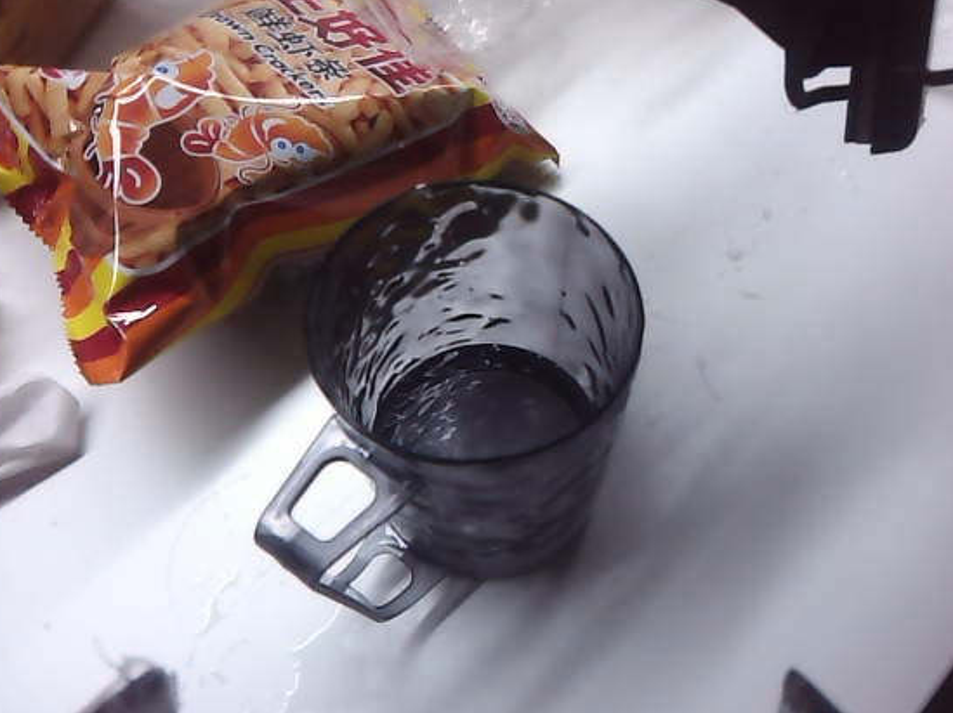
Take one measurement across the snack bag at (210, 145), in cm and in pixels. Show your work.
Actual size ≈ 16.1 cm
Edges: (35, 233), (441, 31)
Size in pixels = √((441 − 35)² + (233 − 31)²) = 453 px
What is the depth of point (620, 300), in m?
0.191
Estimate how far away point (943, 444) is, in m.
0.273
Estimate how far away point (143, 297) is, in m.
0.230
